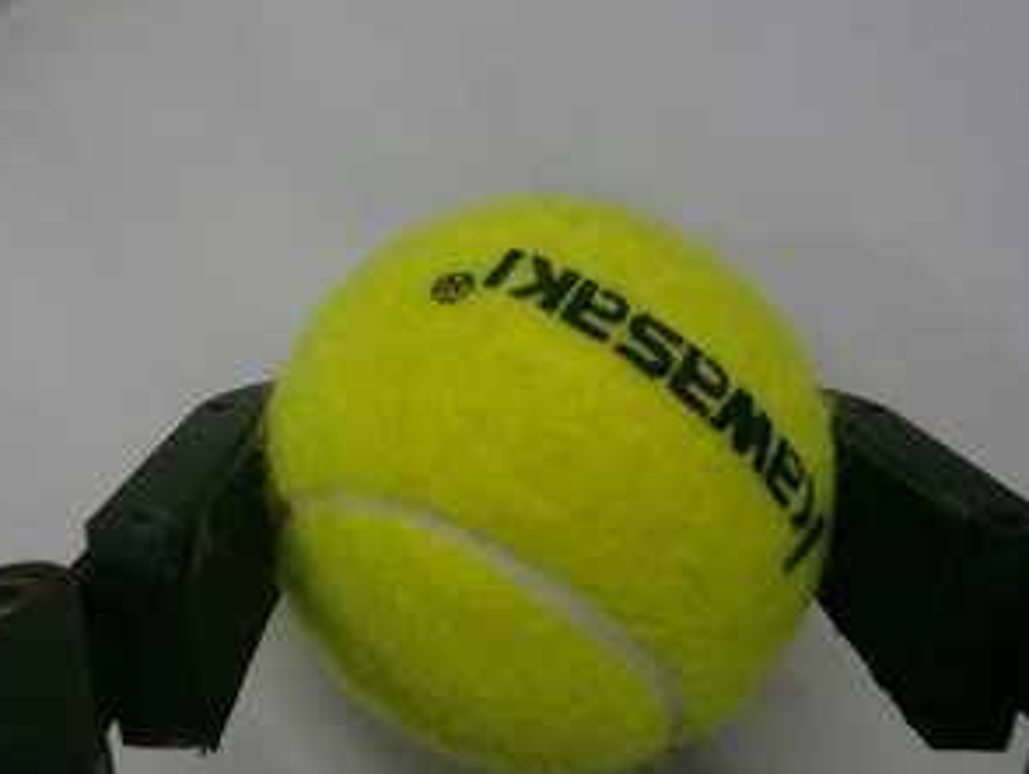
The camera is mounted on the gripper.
What gripper opening do I need for the tennis ball?

roughly 59 mm

Estimate depth: the tennis ball.

roughly 66 mm

